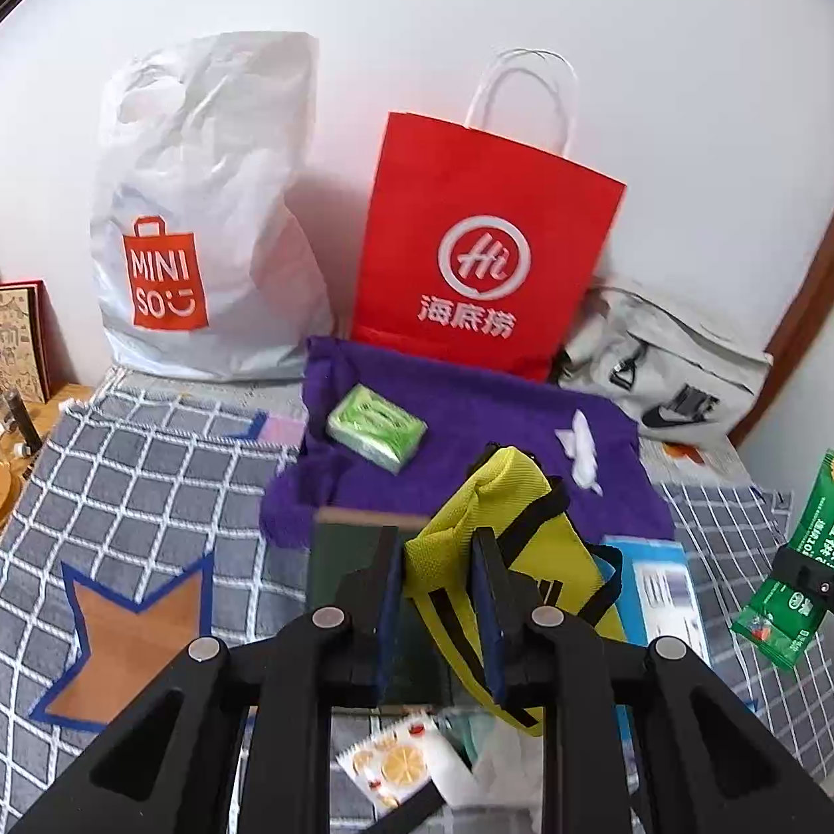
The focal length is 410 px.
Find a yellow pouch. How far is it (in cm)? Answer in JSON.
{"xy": [509, 494], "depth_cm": 13.1}
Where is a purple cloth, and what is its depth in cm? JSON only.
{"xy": [468, 407], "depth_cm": 43.3}
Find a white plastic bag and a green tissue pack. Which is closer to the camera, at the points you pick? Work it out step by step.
White plastic bag: pixel (207, 272), depth ≈ 26.0 cm
Green tissue pack: pixel (365, 422), depth ≈ 34.0 cm
Depths: 26.0 < 34.0
Answer: white plastic bag
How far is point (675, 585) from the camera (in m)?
0.263
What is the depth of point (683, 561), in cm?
28.3
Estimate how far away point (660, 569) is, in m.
0.270
